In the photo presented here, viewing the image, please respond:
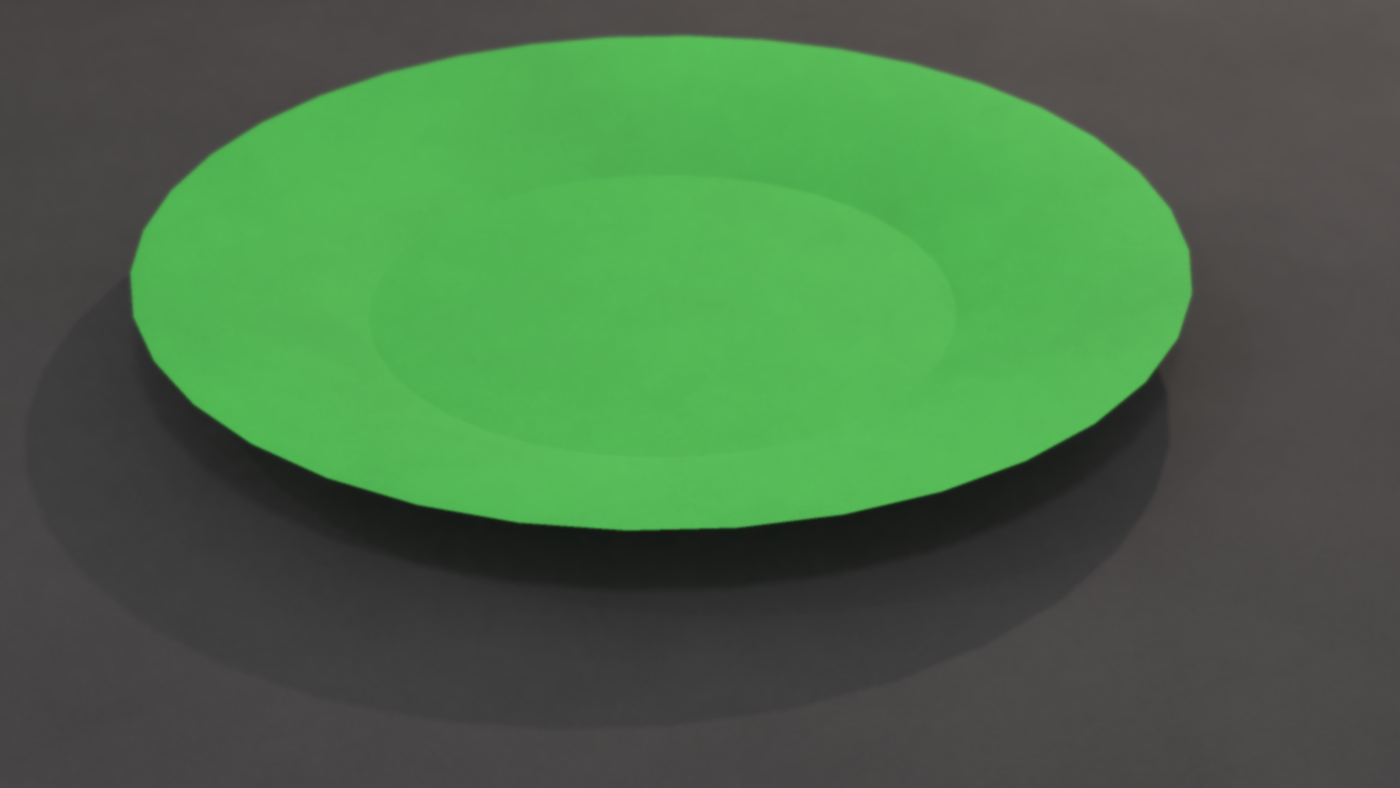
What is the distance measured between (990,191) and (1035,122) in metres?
0.022

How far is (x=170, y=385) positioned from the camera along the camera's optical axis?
17.50 inches

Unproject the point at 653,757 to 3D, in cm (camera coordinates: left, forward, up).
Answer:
(0.6, 35.7, -5.0)

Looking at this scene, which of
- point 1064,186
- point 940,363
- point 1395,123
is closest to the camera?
point 940,363

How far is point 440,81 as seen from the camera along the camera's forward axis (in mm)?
517

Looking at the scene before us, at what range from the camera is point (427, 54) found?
1.863 ft

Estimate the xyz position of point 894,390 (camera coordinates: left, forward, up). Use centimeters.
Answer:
(-3.3, 43.5, 0.1)

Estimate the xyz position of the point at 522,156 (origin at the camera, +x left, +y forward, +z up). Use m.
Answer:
(0.035, 0.506, 0.046)

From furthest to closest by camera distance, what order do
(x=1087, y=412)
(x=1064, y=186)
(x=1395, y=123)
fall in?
(x=1395, y=123) > (x=1064, y=186) > (x=1087, y=412)

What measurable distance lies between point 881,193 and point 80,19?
202 millimetres

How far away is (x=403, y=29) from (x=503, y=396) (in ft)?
0.563

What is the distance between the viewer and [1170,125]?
0.536m

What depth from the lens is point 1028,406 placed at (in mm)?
412

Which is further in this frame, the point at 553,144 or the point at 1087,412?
the point at 553,144

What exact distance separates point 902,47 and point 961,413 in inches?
6.91

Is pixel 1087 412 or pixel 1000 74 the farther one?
pixel 1000 74

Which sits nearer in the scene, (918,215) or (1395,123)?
(918,215)

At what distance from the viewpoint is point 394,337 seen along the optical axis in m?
0.451

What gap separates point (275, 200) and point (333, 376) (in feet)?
0.202

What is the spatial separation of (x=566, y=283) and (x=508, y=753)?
0.130 meters

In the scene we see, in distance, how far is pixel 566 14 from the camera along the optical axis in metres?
0.588

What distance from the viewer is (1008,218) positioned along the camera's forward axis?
1.563 feet

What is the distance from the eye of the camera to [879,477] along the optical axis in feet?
1.285
